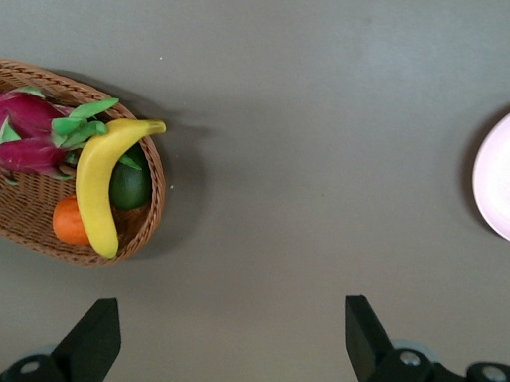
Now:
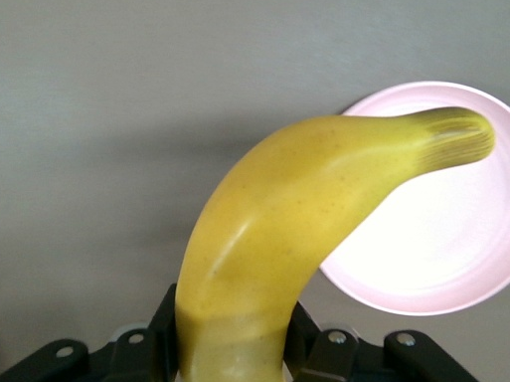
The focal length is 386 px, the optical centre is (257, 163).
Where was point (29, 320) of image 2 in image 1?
[243, 167]
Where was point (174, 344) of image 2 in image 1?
on the gripper
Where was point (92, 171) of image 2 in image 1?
[341, 78]
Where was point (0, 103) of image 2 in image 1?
[297, 8]
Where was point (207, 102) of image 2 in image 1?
[444, 60]
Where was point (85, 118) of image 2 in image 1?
[354, 40]
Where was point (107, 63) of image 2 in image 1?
[388, 8]
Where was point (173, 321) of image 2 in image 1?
on the gripper
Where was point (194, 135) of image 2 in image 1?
[424, 78]
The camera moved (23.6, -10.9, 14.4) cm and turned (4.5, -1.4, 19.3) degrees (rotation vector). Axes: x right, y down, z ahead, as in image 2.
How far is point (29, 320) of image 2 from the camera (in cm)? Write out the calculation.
Same point in image 1: (243, 167)
Lens distortion: small
Corrected for the turn = (243, 167) rotated by (-4.5, 1.4, -19.3) degrees = (259, 200)
Parallax in x = 259 - 29 = 230 px
Pixels from centre = 259 - 257 = 2 px
Depth = (focal length * move right - pixels from centre * move ahead) / parallax = (386 * 23.6 - 2 * 14.4) / 230 = (9109.6 - 28.8) / 230 = 9080.8 / 230 = 39.5 cm
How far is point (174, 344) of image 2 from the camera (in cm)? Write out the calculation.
Same point in image 1: it moves with the camera, so can't triangulate
Depth by eye ≈ 13.2 cm
